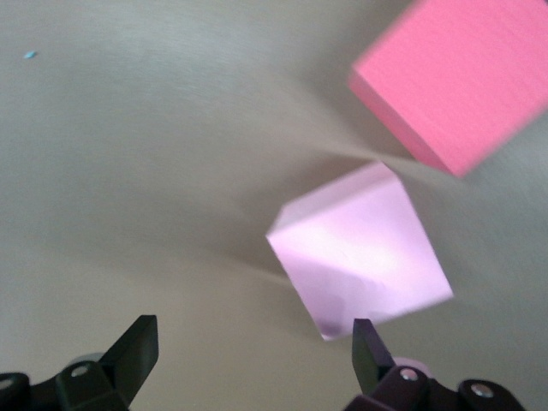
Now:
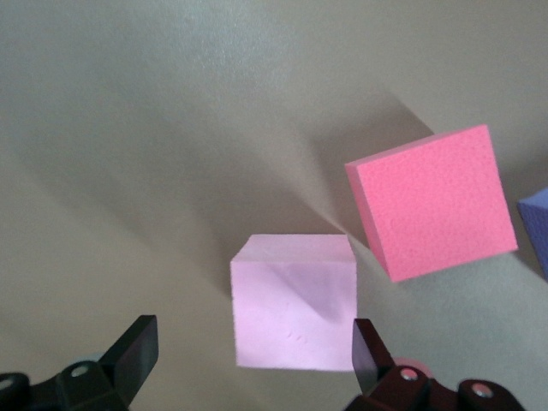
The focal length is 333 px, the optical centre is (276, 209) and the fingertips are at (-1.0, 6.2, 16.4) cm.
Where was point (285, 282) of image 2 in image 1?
[332, 234]
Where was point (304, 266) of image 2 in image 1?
[345, 209]
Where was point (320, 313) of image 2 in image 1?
[384, 251]
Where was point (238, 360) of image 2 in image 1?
[324, 334]
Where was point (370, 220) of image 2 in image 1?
[400, 122]
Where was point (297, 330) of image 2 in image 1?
[369, 279]
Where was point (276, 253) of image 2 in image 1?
[311, 209]
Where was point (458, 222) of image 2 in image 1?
[504, 69]
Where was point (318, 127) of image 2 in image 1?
[302, 61]
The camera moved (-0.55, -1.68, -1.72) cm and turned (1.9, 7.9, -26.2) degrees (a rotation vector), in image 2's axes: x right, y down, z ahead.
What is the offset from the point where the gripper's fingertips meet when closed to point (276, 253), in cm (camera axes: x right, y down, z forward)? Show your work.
Match in image 1: (311, 209)
Lens distortion: small
Without the rotation = (311, 209) rotated by (-1.9, -7.9, 26.2) degrees = (260, 225)
Parallax in y = 225 - 253 = -28 px
Pixels from centre = 225 - 209 = 16 px
Depth = (focal length × move down - pixels from centre × move ahead) / parallax = (333 × (-1.68) - 16 × (-1.72)) / (-28) = (-559.44 - (-27.52)) / (-28) = -531.92 / (-28) = 19.0 cm
Right of the camera = (x - centre x) × depth / focal length = (276 - 276) × 19.0 / 333 = 0.0 cm
Down from the camera = (y - centre y) × depth / focal length = (253 - 209) × 19.0 / 333 = 2.5 cm
From the fingertips = (right, down, depth) - fingertips = (0.0, 2.5, 19.0) - (-1.0, 6.2, 16.4) = (1.0, -3.7, 2.6) cm
Would the fingertips close on that exact spot? no
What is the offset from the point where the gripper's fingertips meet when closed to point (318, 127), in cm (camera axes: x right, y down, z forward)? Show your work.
Match in image 1: (302, 61)
Lens distortion: small
Without the rotation = (302, 61) rotated by (-1.9, -7.9, 26.2) degrees = (316, 91)
Parallax in y = 91 - 127 = -36 px
Pixels from centre = 91 - 209 = -118 px
Depth = (focal length × move down - pixels from centre × move ahead) / parallax = (333 × (-1.68) - (-118) × (-1.72)) / (-36) = (-559.44 - 202.96) / (-36) = -762.4 / (-36) = 21.2 cm
Right of the camera = (x - centre x) × depth / focal length = (318 - 276) × 21.2 / 333 = 2.7 cm
Down from the camera = (y - centre y) × depth / focal length = (127 - 209) × 21.2 / 333 = -5.2 cm
From the fingertips = (right, down, depth) - fingertips = (2.7, -5.2, 21.2) - (-1.0, 6.2, 16.4) = (3.7, -11.4, 4.8) cm
Would the fingertips close on that exact spot? no
